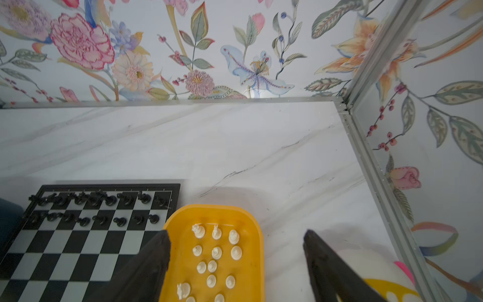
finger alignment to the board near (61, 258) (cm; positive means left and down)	[+30.6, +21.8]
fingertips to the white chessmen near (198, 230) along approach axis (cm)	14.1
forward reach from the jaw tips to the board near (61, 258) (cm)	12.2
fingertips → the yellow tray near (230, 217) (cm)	22.8
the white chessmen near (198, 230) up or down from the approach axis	down
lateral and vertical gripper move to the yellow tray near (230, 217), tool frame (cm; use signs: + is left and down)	[+0.7, +16.5]
